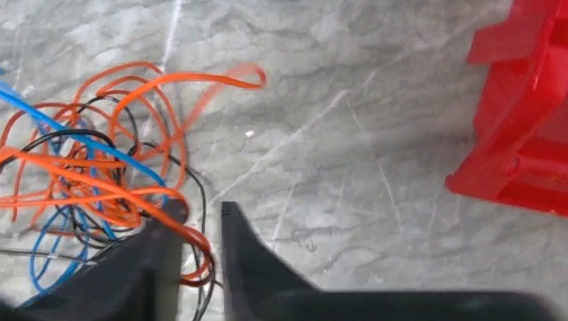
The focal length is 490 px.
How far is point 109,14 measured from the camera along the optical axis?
0.22 m

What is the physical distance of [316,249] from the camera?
0.23 metres

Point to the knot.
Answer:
(82, 162)

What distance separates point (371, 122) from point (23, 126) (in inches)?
6.83

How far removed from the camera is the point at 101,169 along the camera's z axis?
230mm

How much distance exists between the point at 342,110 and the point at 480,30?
6.3 centimetres

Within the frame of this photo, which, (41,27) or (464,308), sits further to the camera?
(41,27)

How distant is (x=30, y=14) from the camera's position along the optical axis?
0.23m

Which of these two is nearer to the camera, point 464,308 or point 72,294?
point 464,308

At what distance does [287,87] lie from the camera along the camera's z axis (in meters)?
0.22

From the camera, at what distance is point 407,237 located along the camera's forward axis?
0.752ft

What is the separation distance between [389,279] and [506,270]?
0.05 metres

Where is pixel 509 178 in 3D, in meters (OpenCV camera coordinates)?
(0.076, 0.006, 0.177)

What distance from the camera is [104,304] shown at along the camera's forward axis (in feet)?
0.22

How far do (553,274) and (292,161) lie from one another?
121mm

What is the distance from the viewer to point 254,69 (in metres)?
0.22

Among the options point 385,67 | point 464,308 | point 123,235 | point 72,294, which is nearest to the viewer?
point 464,308

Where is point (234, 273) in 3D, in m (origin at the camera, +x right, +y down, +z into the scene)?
(-0.009, 0.020, 0.088)
